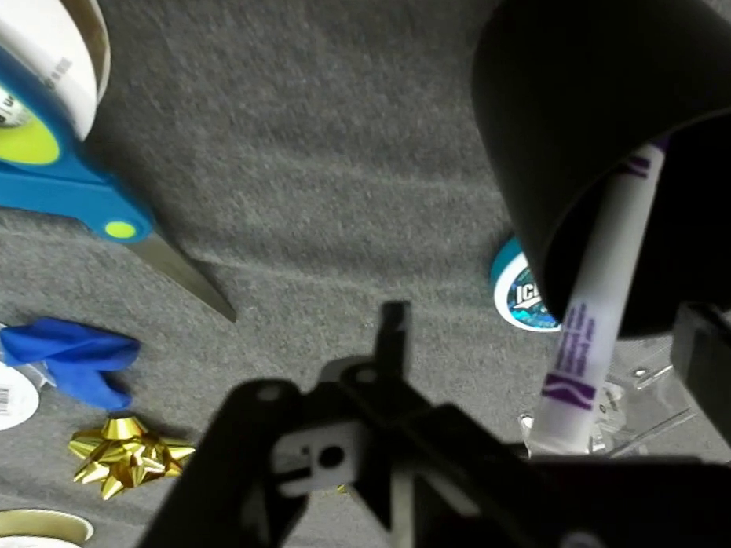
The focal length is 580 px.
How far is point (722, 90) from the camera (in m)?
0.134
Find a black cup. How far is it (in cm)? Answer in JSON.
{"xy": [616, 67], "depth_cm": 15.1}
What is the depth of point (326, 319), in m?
0.303
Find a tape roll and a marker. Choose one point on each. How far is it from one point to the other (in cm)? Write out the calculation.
Tape roll: at (16, 11), depth ≈ 16.3 cm
Marker: at (582, 362), depth ≈ 14.3 cm
Offset across the image ≈ 18.2 cm
Depth offset = 16.3 - 14.3 = 2.0 cm
Total distance = sqrt(offset across the image^2 + depth offset^2) = sqrt(18.2^2 + 2.0^2) = 18.3 cm
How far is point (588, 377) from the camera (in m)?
0.142
